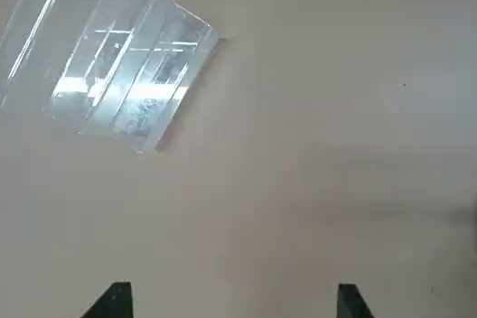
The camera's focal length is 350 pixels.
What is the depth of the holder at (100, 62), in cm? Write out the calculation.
True size ~ 30.6 cm
Edge pixels: (14, 11), (186, 94)
Size in the image = sqrt((186 - 14)**2 + (94 - 11)**2) = 191 px
Distance = focal length * true size / size in the image = 350 * 30.6 / 191 = 56.1 cm
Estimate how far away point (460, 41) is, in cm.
59.9
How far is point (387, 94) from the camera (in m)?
0.616
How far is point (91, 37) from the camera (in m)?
0.591
